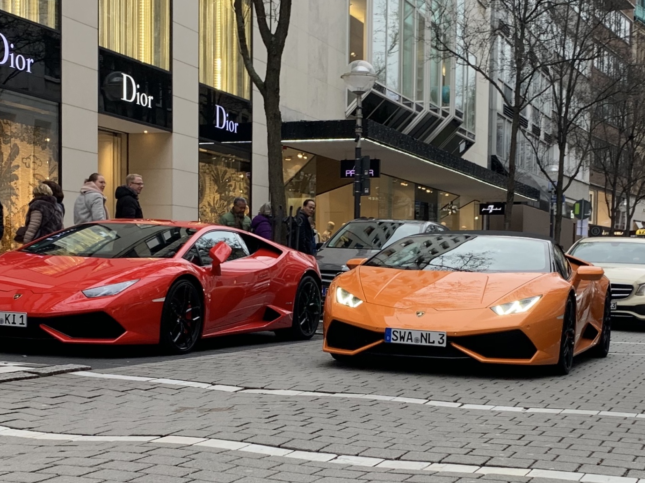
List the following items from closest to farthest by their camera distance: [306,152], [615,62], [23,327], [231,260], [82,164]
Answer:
[23,327] → [231,260] → [82,164] → [306,152] → [615,62]

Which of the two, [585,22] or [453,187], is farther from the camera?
[453,187]

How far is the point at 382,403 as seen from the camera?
7794mm

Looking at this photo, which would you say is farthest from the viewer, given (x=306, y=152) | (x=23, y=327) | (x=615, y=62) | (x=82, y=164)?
(x=615, y=62)

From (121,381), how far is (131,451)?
2.96 metres

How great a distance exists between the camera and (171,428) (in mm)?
6447

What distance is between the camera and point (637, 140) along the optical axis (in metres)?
51.1

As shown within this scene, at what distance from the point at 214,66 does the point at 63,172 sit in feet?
23.6

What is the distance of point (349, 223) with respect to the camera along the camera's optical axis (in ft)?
64.9

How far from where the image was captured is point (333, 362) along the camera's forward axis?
414 inches

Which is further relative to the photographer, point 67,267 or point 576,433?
point 67,267

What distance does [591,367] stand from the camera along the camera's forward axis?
11053 mm

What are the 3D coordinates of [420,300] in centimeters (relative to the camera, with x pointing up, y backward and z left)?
(-50, -988, -84)

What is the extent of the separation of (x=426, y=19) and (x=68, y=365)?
113 ft

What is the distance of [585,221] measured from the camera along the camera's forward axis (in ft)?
215

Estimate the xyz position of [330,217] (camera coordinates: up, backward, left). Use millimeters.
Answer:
(750, -37088, -270)

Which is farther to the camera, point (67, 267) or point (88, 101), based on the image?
point (88, 101)

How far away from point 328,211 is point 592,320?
25180mm

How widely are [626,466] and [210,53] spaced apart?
21.9 metres

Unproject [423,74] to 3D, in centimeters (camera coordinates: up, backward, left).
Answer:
(600, -4196, -363)

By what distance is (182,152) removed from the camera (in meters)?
24.8

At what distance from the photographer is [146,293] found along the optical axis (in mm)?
10404

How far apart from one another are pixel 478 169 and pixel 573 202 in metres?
29.6
